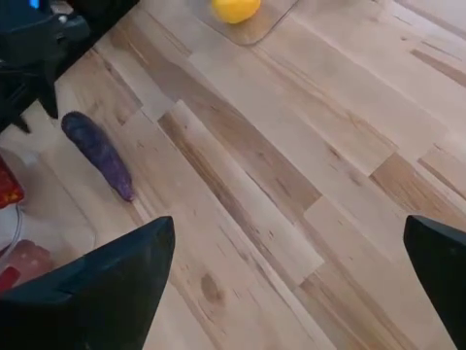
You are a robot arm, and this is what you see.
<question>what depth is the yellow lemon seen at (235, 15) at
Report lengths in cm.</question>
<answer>Approx. 39.2 cm.</answer>
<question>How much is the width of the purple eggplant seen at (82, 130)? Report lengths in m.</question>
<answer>Approx. 0.034 m.</answer>
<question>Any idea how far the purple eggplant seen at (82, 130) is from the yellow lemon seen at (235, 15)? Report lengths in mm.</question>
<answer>Approx. 250 mm.</answer>
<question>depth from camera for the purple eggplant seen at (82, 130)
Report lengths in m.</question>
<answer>Approx. 0.414 m.</answer>
